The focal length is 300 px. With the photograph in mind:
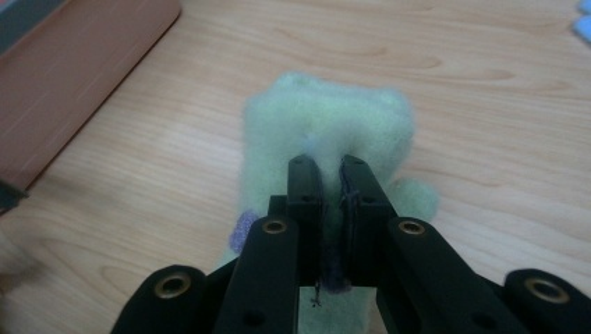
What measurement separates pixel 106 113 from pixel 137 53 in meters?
0.06

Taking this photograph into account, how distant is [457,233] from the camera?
6.74 inches

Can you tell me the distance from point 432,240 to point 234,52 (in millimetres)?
238

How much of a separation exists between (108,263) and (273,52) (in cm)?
19.6

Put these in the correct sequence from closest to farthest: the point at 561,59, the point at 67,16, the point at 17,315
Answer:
the point at 17,315
the point at 67,16
the point at 561,59

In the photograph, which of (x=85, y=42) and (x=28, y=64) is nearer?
(x=28, y=64)

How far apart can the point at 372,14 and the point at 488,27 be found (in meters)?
0.09

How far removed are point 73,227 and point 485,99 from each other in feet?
0.96

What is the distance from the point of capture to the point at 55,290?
177mm

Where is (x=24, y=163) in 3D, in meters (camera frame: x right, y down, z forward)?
(-0.181, -0.002, 0.202)

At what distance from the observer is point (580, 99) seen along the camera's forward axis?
0.671 ft

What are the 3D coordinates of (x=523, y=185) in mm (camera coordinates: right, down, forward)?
(137, 12, 181)

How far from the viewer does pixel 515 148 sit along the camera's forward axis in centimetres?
19.2

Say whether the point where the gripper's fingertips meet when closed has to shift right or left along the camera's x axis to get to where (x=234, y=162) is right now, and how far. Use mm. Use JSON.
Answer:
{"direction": "left", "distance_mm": 50}

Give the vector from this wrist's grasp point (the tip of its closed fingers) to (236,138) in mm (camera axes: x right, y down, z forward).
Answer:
(-51, -27, 104)

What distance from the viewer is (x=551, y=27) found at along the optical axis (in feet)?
0.78

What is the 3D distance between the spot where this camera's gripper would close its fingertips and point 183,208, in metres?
0.12

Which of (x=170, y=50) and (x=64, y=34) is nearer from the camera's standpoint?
(x=64, y=34)

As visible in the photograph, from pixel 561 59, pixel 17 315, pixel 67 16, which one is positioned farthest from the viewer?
pixel 561 59

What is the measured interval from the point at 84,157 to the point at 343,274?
222 mm

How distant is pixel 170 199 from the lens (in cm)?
19.8

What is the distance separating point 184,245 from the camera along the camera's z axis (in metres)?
0.18

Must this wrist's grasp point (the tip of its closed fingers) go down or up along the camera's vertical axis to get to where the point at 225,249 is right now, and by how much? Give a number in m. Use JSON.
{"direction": "down", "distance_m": 0.042}

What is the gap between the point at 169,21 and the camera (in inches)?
10.91

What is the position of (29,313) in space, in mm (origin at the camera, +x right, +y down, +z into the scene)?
(-151, 84, 172)

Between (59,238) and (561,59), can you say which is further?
(561,59)

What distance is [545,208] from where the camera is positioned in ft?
0.57
